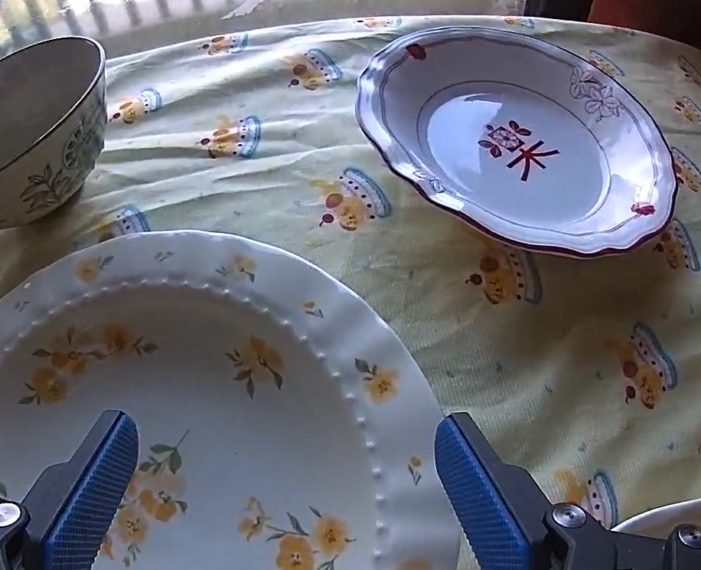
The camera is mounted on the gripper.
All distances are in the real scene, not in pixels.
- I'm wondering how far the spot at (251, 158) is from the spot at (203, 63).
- roughly 11.1 centimeters
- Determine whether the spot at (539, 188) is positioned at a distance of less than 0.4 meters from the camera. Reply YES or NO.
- YES
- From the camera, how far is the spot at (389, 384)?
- It's roughly 14.4 centimeters from the lens.
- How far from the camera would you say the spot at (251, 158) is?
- I'd say 24.0 centimeters.
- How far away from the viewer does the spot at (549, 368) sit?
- That's 18.1 centimeters.
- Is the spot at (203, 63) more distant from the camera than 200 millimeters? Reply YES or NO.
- YES
